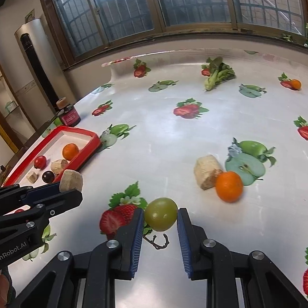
A grasp on the green grape near x=161, y=214 requires a jaw opening of about 2.7 centimeters.
The distance from the camera to the green grape near x=161, y=214 is 11.9 centimeters.
